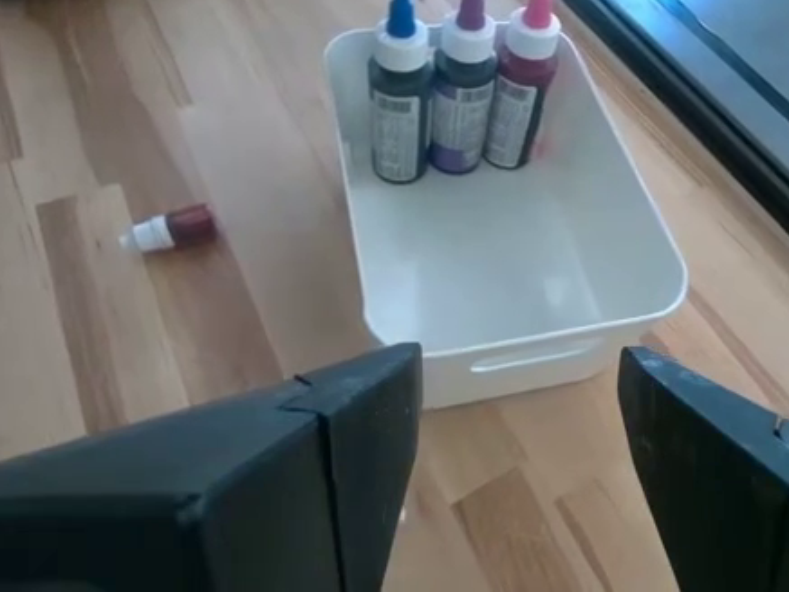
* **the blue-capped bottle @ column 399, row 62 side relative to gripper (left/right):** left
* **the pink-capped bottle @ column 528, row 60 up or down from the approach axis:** up
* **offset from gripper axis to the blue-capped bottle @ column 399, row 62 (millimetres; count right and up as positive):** [-48, 49]
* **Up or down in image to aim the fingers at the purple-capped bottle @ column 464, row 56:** up
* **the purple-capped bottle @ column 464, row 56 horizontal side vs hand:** left
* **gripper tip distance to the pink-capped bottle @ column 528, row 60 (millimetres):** 241
